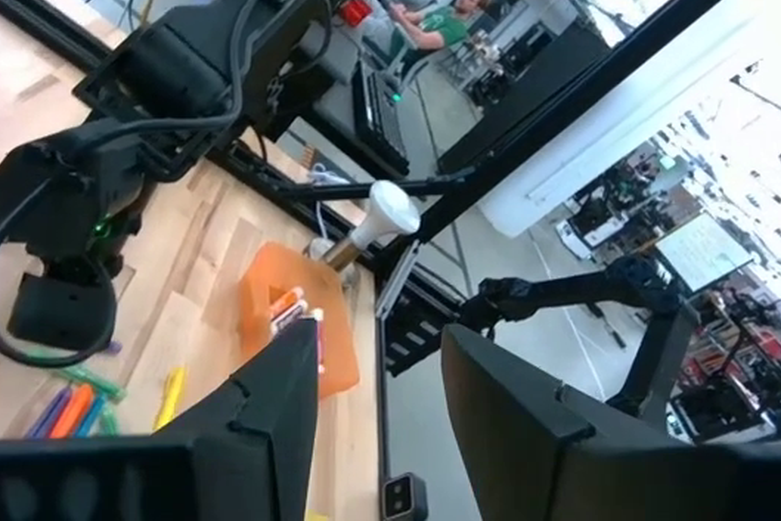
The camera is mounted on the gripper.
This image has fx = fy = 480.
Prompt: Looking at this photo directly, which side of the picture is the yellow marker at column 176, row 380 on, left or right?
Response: Left.

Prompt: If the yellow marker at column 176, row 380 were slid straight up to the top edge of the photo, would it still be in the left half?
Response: Yes.

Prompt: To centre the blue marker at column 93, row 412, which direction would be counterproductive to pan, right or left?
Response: Right.

